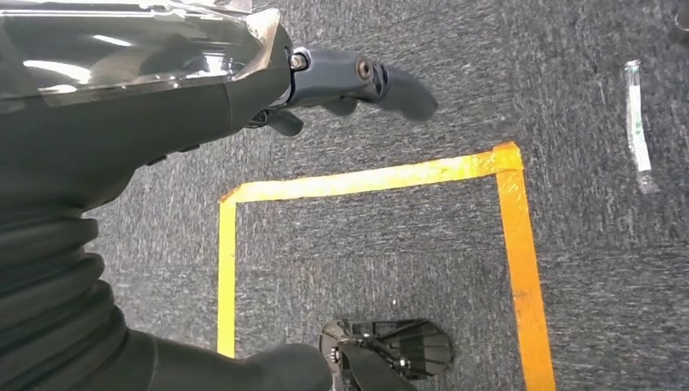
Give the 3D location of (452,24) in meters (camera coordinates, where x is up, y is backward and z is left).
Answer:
(0.230, -0.472, -0.145)

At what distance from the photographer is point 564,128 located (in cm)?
40.8

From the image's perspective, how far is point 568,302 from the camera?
0.377 meters

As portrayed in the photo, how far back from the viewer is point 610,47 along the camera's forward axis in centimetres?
40.7

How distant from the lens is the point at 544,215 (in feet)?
1.311

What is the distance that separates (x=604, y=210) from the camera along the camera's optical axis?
14.98 inches

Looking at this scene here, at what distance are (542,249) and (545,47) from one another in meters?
0.247

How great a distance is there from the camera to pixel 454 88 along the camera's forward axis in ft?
1.502

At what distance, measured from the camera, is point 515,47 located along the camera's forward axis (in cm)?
44.1

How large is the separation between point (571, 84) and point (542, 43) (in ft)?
0.210

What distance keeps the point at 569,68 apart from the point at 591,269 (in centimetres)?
23.5

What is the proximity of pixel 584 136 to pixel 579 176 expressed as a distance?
0.048 meters

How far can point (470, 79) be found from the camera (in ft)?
1.488

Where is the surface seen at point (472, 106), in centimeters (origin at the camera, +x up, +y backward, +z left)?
(11.4, -44.8, -16.3)

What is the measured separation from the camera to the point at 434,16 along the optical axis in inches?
18.96

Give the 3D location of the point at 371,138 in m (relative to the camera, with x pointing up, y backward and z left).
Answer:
(0.079, -0.486, -0.037)

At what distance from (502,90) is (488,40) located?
72 mm

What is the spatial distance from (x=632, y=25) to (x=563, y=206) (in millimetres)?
225
